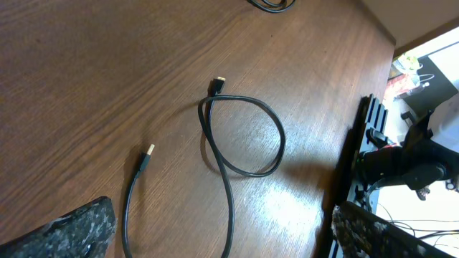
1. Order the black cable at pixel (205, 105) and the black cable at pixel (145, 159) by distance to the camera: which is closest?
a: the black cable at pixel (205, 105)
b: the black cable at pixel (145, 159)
b
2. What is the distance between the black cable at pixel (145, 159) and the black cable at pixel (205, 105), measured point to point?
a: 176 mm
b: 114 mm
b
